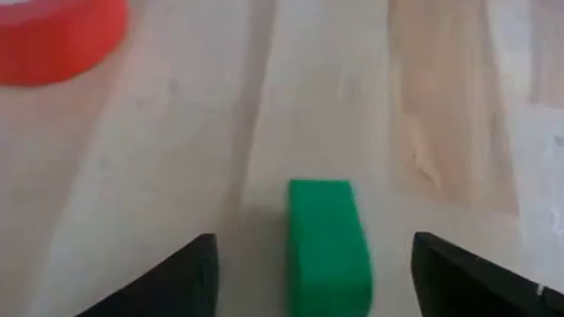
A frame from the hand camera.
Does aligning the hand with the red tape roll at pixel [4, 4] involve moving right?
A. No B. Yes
A

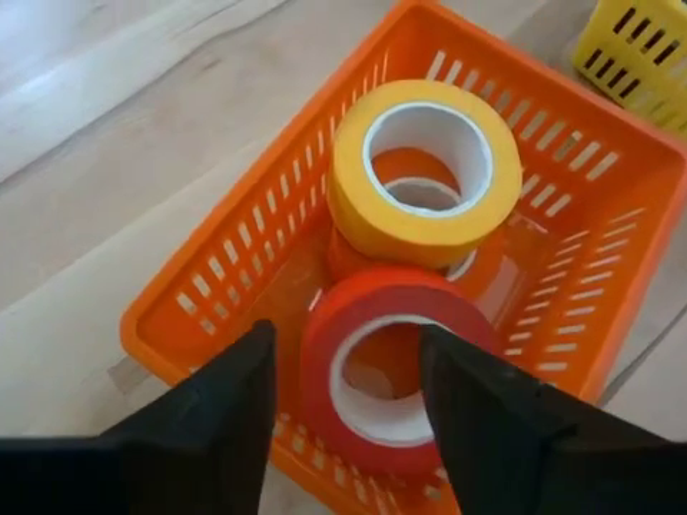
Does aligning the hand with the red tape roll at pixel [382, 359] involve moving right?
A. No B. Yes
B

